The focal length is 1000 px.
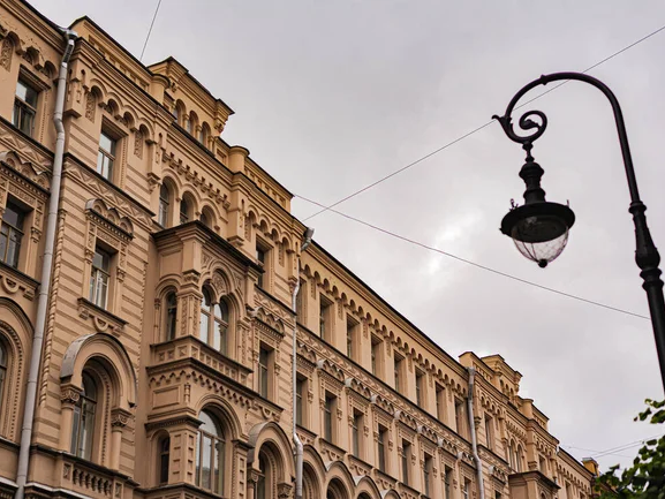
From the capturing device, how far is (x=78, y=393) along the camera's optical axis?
22405 mm

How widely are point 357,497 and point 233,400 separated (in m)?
9.07

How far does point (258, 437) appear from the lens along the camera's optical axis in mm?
28385

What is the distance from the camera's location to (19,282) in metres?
22.3

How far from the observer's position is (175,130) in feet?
96.4

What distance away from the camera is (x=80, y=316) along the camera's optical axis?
23.5 m

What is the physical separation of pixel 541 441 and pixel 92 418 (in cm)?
3526

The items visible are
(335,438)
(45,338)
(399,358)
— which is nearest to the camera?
(45,338)

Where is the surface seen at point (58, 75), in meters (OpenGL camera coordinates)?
(-7.02, 4.46, -25.54)

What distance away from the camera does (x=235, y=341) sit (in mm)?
28117

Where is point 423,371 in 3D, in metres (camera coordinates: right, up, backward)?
(3.89, -5.22, -42.64)

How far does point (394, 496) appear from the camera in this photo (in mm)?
36569

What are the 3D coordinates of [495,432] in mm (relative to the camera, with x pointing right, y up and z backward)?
(7755, -8746, -47679)

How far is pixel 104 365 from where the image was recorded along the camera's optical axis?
78.3ft

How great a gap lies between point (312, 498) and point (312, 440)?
187 cm

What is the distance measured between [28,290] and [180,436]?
5.18 m

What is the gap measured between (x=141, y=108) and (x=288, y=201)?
846 centimetres

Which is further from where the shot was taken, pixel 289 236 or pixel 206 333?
pixel 289 236

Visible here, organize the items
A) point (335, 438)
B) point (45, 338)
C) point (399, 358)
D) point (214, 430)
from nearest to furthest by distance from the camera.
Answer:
point (45, 338), point (214, 430), point (335, 438), point (399, 358)

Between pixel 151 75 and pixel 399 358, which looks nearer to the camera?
pixel 151 75

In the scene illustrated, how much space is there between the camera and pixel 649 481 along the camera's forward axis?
45.1 ft

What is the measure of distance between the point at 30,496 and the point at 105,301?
229 inches

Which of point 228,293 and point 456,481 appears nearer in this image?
point 228,293
